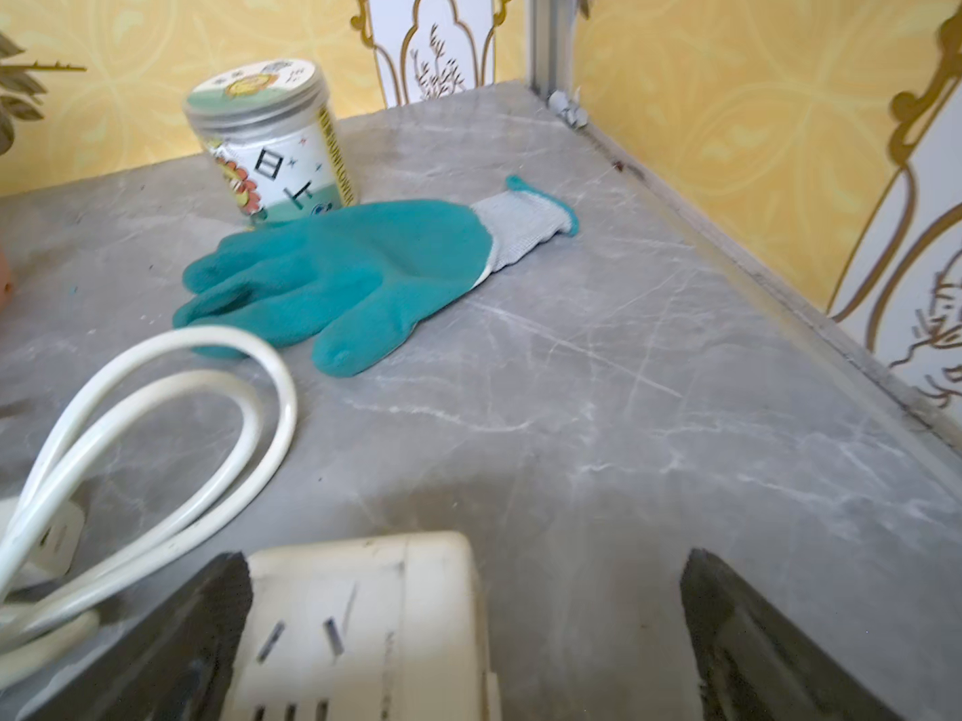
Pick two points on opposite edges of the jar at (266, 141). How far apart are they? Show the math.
True size ≈ 7.3 cm
Endpoints: (211, 155), (333, 126)
Apparent size = √((333 - 211)² + (155 - 126)²) = 125 px
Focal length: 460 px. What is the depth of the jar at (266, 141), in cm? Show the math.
Distance = focal length × true size / apparent size = 460 × 7.3 / 125 = 26.9 cm
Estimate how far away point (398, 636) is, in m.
0.098
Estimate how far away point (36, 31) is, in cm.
38.0
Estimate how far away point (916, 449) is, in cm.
17.3
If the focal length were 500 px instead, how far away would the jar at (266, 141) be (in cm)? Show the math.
Distance = focal length × true size / apparent size = 500 × 7.3 / 125 = 29.2 cm
